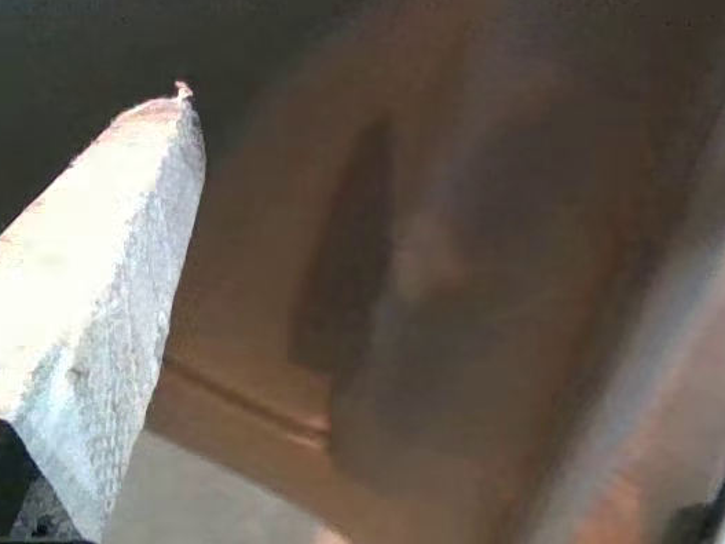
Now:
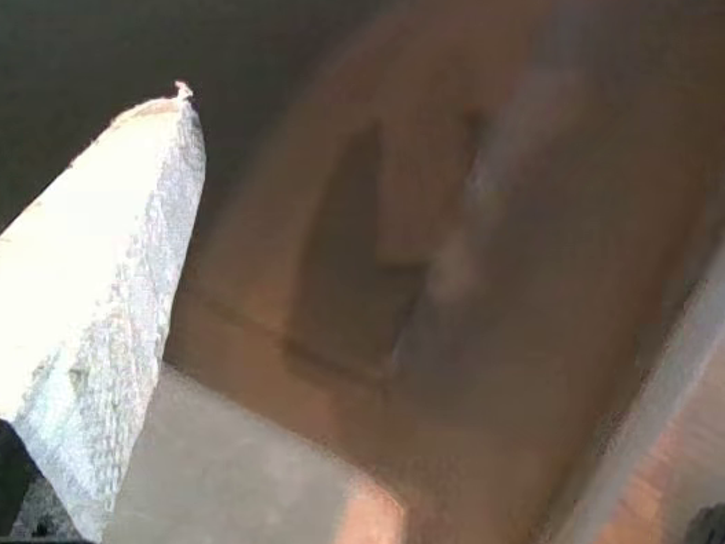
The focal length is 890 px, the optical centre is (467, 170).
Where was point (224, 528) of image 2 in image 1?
[204, 538]
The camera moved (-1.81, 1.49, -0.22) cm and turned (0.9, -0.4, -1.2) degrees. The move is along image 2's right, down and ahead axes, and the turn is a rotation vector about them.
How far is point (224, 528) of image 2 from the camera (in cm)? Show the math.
Same point in image 1: (204, 538)
Lens distortion: small
Corrected for the turn = (204, 538) rotated by (-0.9, 0.4, 1.2) degrees = (201, 548)
Parallax in x = 201 − 224 = -23 px
Pixels from centre = 201 − 467 = -266 px
Depth = (focal length × move right − pixels from centre × move ahead) / parallax = (890 × (-1.81) − (-266) × (-0.22)) / (-23) = (-1610.9 − 58.52) / (-23) = -1669.42 / (-23) = 72.6 cm
